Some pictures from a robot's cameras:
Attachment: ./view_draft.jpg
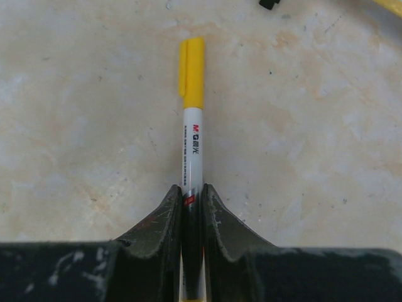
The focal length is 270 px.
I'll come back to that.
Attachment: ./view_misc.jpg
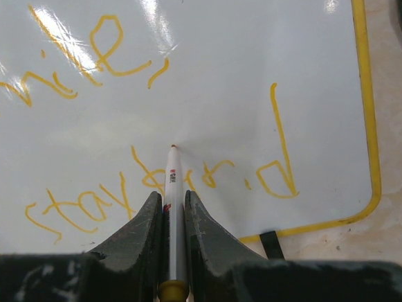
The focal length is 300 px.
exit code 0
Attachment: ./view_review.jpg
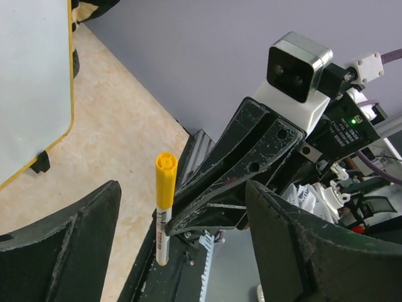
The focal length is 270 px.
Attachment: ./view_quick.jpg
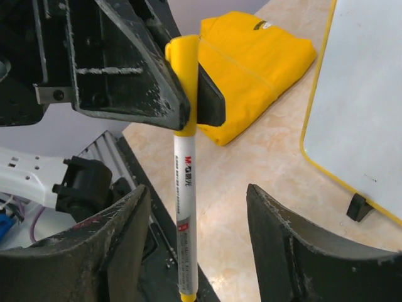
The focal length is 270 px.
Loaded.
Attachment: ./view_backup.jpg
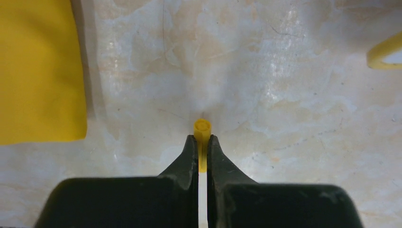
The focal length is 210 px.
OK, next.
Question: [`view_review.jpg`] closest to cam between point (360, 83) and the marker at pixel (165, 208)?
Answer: marker at pixel (165, 208)

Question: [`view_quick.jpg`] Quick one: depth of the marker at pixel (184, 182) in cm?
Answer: 12.5

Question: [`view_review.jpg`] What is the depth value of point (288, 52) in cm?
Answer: 20.0

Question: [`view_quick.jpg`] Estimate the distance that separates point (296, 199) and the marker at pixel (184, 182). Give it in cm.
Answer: 28.5

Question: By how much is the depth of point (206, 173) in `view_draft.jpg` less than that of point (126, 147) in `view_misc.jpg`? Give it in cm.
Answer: 6.0

